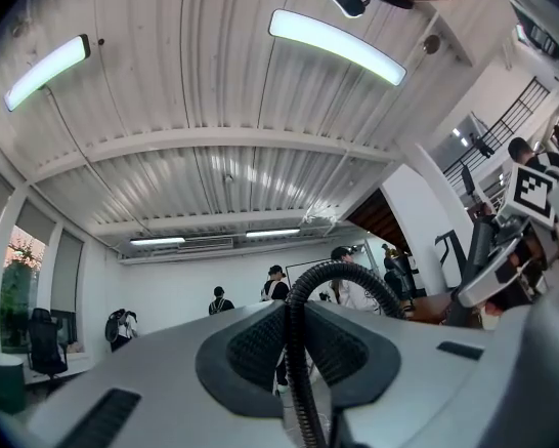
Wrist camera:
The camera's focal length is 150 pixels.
Operator: Is it more than 30 feet from the camera to the spot at (312, 238)? Reply YES or NO.
Robot: NO
Operator: how far away is the spot at (191, 219) from the camera in this shot
Answer in feet. Roughly is fine.
Robot: It's roughly 9 feet from the lens.
Operator: Tell me how far it is between the spot at (191, 219) and the spot at (312, 238). Answer in feet. Roughly is fine.
Robot: I get 10 feet.
Operator: For this image, is the spot at (431, 278) less than 2.3 feet away from the camera? Reply YES or NO.
Robot: NO
Operator: In this photo, does the spot at (361, 150) lie less than 14 feet from the point the shot was taken from? Reply YES or NO.
Robot: YES
